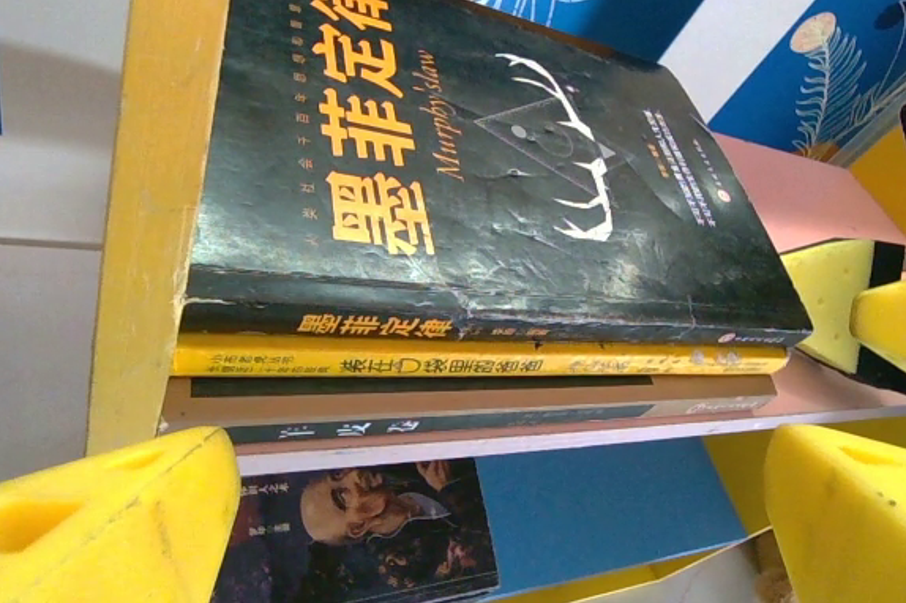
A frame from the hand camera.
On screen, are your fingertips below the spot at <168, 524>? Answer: No.
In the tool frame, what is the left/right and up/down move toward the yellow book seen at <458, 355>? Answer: 0.4 inches left, 1.1 inches down.
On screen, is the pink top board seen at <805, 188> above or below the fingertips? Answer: Above.
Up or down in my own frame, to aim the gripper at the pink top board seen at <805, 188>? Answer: Down.
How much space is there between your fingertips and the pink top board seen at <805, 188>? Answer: 15.4 inches.
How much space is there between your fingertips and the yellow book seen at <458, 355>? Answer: 2.6 inches.
